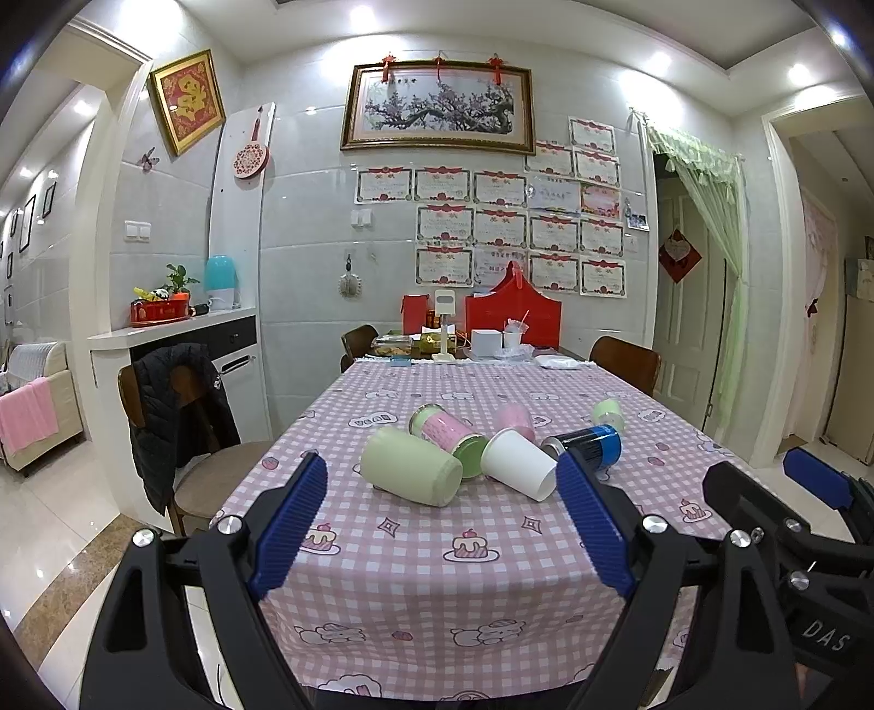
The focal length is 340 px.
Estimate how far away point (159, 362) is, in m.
0.77
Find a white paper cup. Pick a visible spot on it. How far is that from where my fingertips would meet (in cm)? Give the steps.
Where the fingertips would meet: pixel (439, 453), depth ≈ 13.1 cm
White paper cup: pixel (514, 462), depth ≈ 39.5 cm
Forward = object depth − fingertip depth = 39.5 − 13.1 = 26.4 cm
Right of the fingertips ≈ 9.1 cm
Down from the fingertips ≈ 8.4 cm
Total distance = √(forward² + right² + down²) = √(26.4² + 9.1² + 8.4²) = 29.2 cm
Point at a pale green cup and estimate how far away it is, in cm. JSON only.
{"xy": [402, 464], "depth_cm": 36.5}
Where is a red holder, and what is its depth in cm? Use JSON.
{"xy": [514, 296], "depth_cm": 137.6}
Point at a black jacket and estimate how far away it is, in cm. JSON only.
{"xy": [171, 437], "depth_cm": 76.4}
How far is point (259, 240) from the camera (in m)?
1.50
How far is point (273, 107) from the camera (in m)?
1.30
